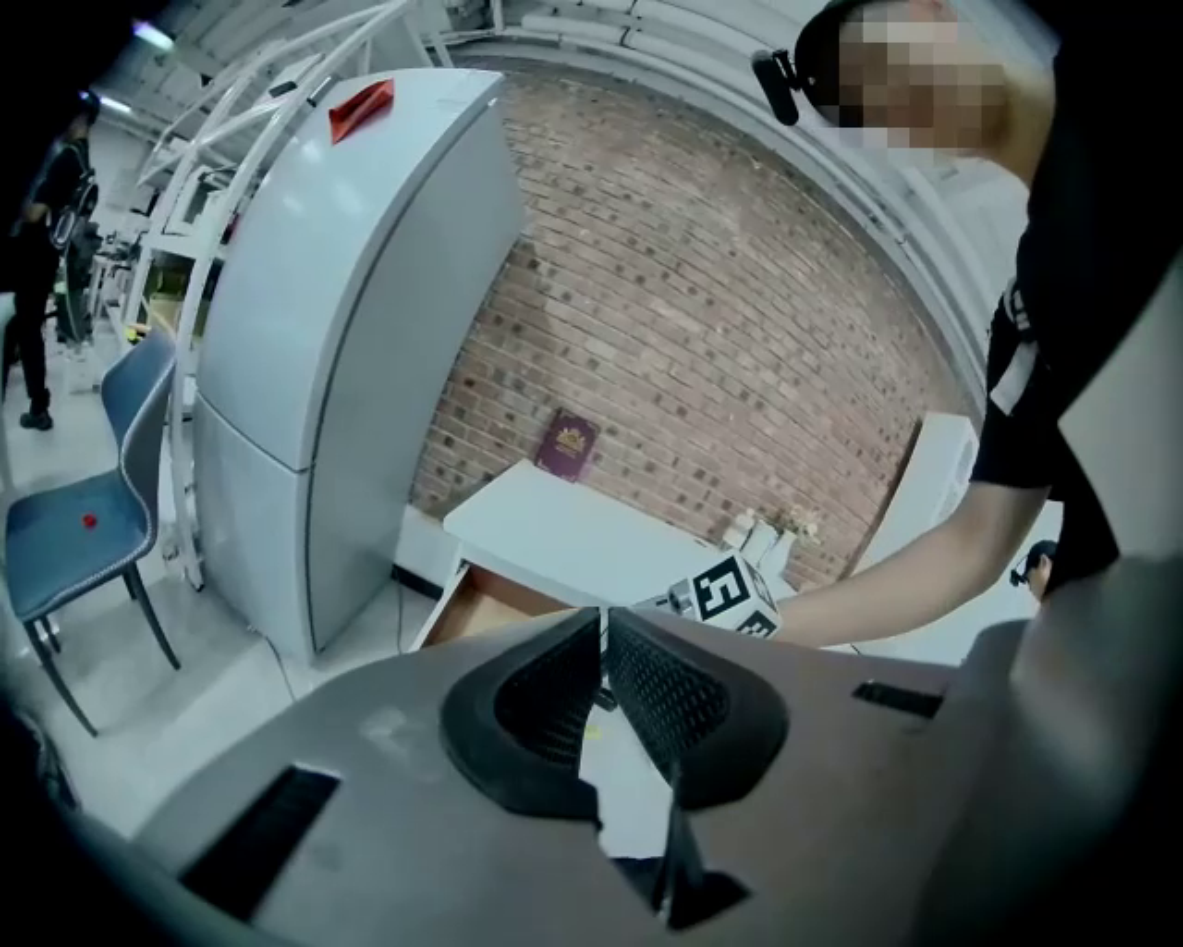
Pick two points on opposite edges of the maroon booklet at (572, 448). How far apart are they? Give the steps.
Physical size: about 16.8 cm
Endpoints: (544, 434), (589, 457)
Size in the image = sqrt((589 - 544)^2 + (457 - 434)^2) = 51 px
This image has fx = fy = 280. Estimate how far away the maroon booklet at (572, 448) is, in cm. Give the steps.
Depth = focal length * physical size / size in the image = 280 * 16.8 / 51 = 92.2 cm
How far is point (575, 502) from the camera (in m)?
0.821
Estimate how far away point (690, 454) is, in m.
1.010
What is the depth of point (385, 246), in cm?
33.3
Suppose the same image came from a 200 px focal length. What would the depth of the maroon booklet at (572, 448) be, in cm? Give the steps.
Depth = focal length * physical size / size in the image = 200 * 16.8 / 51 = 65.9 cm
